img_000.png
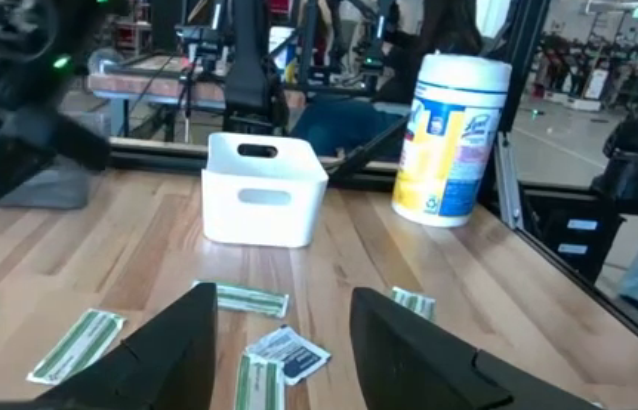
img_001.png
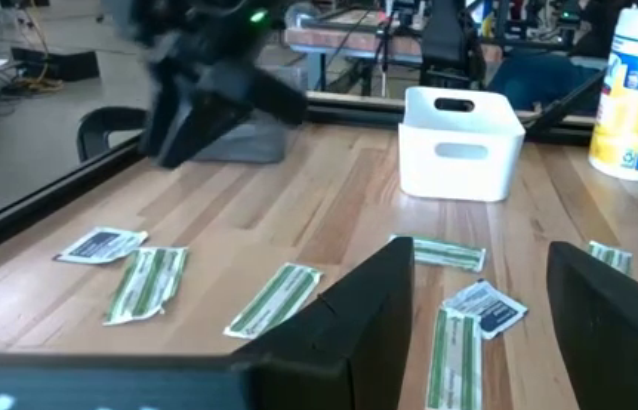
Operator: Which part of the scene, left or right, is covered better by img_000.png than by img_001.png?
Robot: Right.
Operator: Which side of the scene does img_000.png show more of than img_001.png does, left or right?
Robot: Right.
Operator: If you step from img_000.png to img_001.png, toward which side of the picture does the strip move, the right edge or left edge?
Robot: Right edge.
